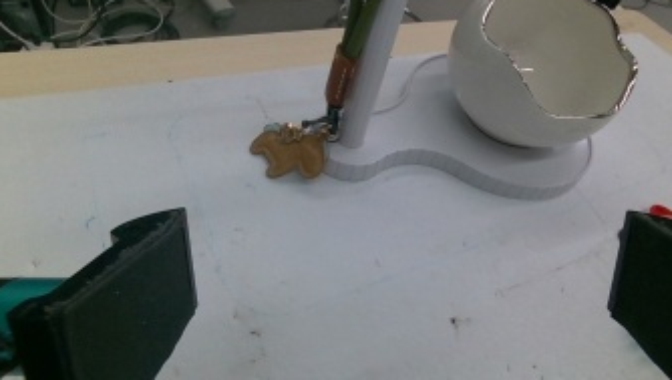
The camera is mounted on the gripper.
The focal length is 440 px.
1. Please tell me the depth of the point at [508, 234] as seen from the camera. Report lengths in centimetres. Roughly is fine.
30
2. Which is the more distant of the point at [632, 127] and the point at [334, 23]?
point at [334, 23]
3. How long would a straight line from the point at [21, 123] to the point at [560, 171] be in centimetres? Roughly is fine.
38
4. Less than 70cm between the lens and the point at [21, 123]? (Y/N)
Y
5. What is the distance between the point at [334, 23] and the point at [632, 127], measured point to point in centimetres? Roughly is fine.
137
